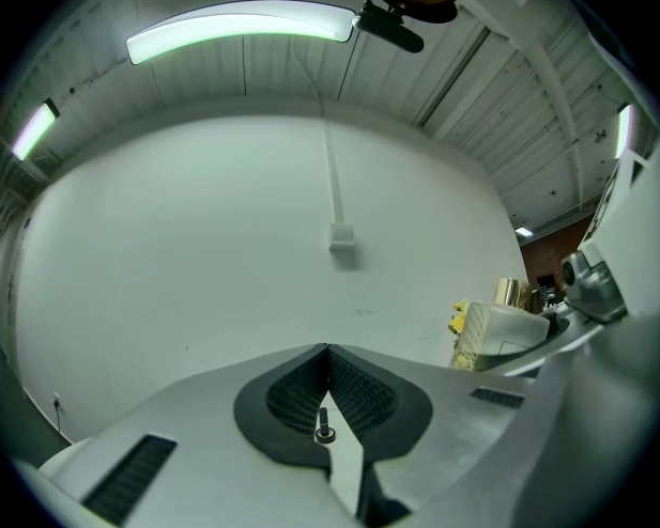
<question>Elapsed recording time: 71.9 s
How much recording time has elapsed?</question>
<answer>71.9 seconds</answer>
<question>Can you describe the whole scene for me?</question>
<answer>A wide, fisheye view looks past a grey gripper with dark, textured jaws towards a large, plain white wall. Bright light fixtures hang from a pale ceiling with exposed beams, and a conduit runs down the wall to a small white box. On the right are a pale container-like object, something shiny and gold-toned, and a bit of yellow.</answer>
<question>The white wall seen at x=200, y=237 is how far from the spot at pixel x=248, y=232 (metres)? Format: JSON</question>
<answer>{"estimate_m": 0.181}</answer>
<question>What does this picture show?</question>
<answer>It shows a fisheye view from a grey gripper with dark jaws, facing a big white wall under a ceiling with bright lights, with a few objects off to the right.</answer>
